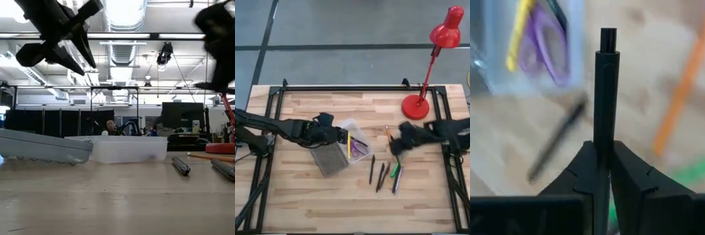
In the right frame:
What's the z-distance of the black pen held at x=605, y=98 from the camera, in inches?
3.6in or so.
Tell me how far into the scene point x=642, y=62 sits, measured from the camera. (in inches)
The depth is 8.7in.
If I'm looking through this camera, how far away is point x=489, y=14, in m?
Maybe 0.308m.
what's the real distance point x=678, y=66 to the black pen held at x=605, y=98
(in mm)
Roughly 146mm in a straight line.
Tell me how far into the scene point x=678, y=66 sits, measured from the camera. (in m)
Estimated at 0.206m.
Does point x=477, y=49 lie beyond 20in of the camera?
no
